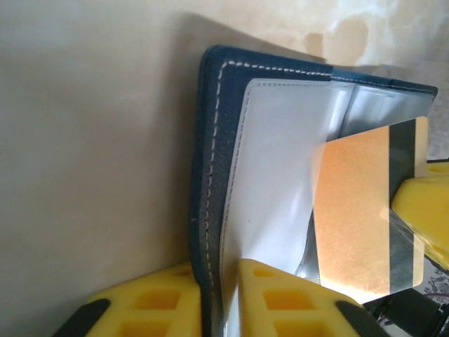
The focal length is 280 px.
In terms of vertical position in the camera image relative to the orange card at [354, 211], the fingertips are further down.
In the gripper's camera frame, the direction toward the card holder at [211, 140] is up.
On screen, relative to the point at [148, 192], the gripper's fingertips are lower.
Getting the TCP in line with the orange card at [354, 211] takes 5.7 centimeters right and 0.4 centimeters up.
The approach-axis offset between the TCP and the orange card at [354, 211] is 3.0 centimeters.
